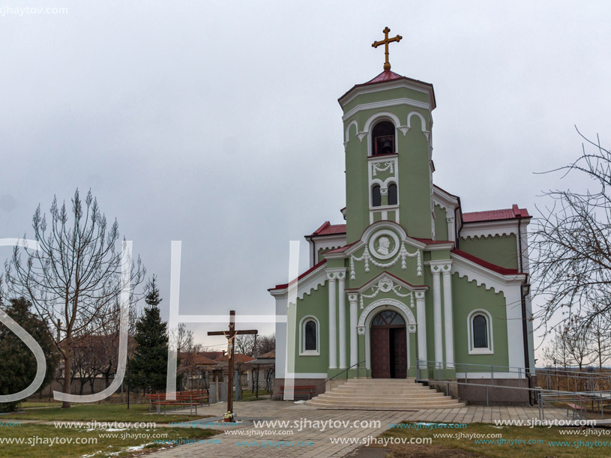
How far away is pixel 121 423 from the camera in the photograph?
13.8 m

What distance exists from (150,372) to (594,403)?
1624 centimetres

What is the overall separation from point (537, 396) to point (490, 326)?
2877 millimetres

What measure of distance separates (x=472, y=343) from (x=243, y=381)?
4075 cm

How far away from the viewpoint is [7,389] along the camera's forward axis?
19.0 m

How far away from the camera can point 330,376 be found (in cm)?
2179

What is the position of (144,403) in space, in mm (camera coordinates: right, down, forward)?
(-7437, 8061, 26030)

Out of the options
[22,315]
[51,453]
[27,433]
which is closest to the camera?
[51,453]

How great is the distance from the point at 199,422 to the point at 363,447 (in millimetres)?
5677

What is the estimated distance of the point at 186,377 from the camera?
108 feet

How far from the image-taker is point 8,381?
1894 centimetres

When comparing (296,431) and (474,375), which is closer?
(296,431)

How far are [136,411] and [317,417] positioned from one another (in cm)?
654

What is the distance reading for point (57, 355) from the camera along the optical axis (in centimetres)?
2100

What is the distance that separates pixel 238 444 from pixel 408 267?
12653 mm

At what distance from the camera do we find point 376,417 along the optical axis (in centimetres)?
1535

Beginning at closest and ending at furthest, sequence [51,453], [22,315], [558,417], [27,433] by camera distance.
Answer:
1. [51,453]
2. [27,433]
3. [558,417]
4. [22,315]

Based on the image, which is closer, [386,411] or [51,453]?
[51,453]

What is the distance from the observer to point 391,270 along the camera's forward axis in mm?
21944

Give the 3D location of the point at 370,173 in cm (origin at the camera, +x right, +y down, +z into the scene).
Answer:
(270, -229, 2336)

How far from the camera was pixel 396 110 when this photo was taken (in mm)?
23212

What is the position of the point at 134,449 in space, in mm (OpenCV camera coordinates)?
(-2930, 3778, 9669)

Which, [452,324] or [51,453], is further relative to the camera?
[452,324]
